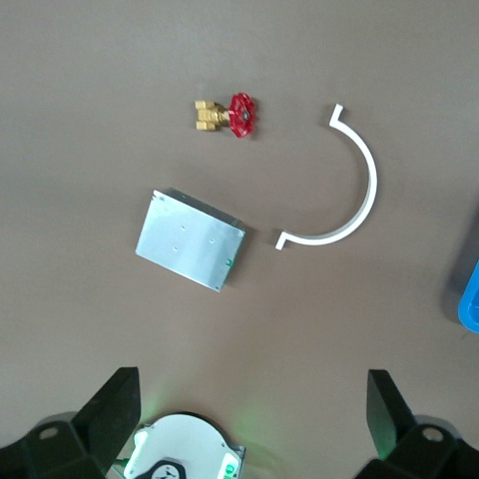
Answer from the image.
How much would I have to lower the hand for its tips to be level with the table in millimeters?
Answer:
The tips are 378 millimetres up.
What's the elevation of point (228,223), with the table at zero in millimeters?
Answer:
Its height is 33 millimetres.
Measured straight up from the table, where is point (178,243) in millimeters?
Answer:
Its height is 37 millimetres.
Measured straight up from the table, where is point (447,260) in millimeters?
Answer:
It's 0 millimetres up.
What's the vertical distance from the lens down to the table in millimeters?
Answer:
It's 512 millimetres up.
